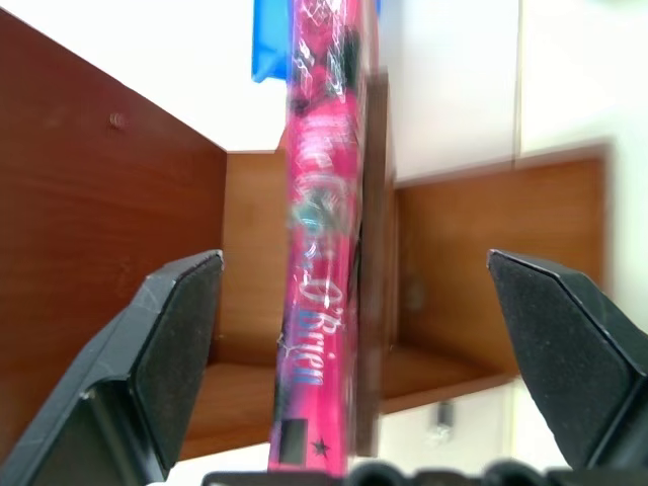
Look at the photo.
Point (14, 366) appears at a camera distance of 16.1 centimeters.
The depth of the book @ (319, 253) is 12.3 centimeters.
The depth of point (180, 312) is 7.6 centimeters.
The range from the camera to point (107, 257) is 21.1 centimeters.
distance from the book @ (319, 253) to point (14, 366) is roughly 13.9 centimeters
